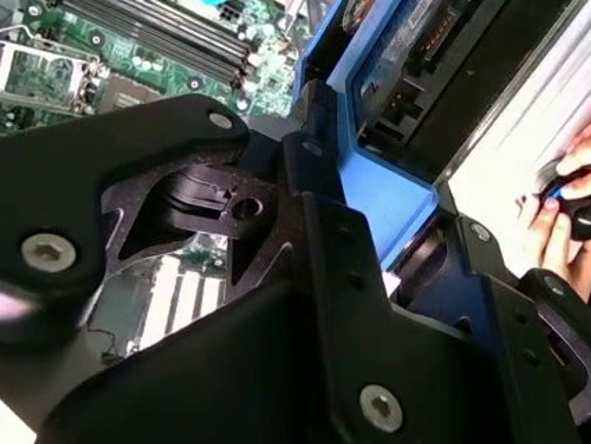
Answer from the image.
Input: depth check: the spot at pixel (469, 118) vs the spot at pixel (383, 416), which is farther
Output: the spot at pixel (469, 118)
Input: What's the spatial distance between the spot at pixel (383, 416) and the spot at pixel (124, 251) in cm?
Output: My estimate is 5.6 cm.
Input: Quick check: how far is the spot at pixel (376, 107) from the spot at pixel (298, 292) in cm?
Output: That's roughly 6.7 cm.
Input: How far are the spot at pixel (548, 255) and the spot at pixel (443, 382) from each other in cm?
Output: Roughly 44.0 cm in a straight line.
Input: Determine whether the spot at pixel (443, 382) or the spot at pixel (376, 107) is closer to the camera.
Output: Pretty sure it's the spot at pixel (443, 382).
Input: Camera-to-spot at pixel (298, 292) range in cm?
Output: I'd estimate 8.4 cm.
Input: I'd like the distance from the camera to the spot at pixel (548, 255). Answer in cm.
Output: Depth: 47.3 cm.
Input: depth from camera for the spot at pixel (124, 251)
Answer in cm.
Output: The camera is 10.1 cm from the spot at pixel (124, 251).
